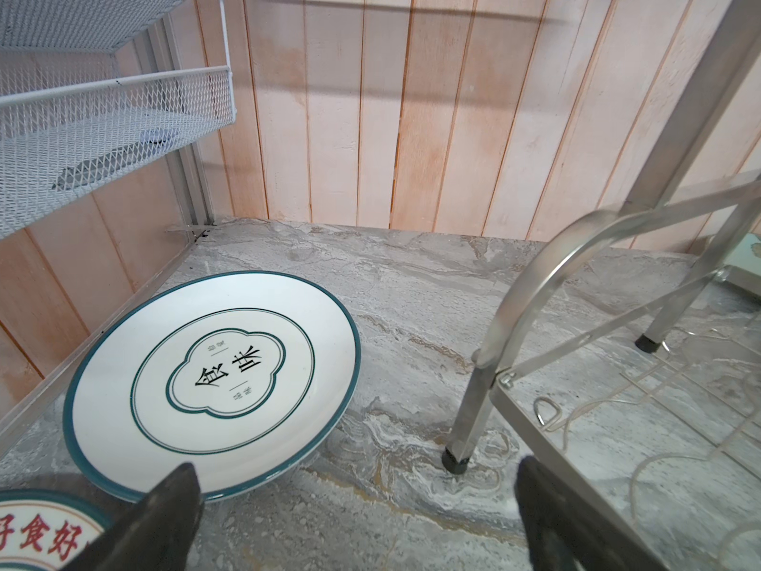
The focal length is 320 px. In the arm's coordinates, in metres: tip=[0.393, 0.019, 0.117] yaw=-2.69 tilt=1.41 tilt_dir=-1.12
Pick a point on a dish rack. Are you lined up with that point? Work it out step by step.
Dish rack: pixel (31, 125)
Spot straight below the gripper: below the picture
Offset right in the picture ≈ -0.167 m
Offset up in the picture ≈ 0.134 m
Picture right, in the arm's axes = (cos(yaw), sin(yaw)) = (cos(-2.69), sin(-2.69)) = (-0.900, -0.436)
Picture up, in the arm's axes = (-sin(yaw), cos(yaw)) = (0.436, -0.900)
Move = offset right × picture right + offset up × picture up = -0.167 × (-0.900, -0.436) + 0.134 × (0.436, -0.900) = (0.209, -0.048) m
Target = tip + move = (0.393, 0.019) + (0.209, -0.048) = (0.602, -0.029) m
Distance to move = √(0.209² + (-0.048)²) = 0.214 m
Lined up (within 0.02 m)? 0.214 ≥ 0.02, so no
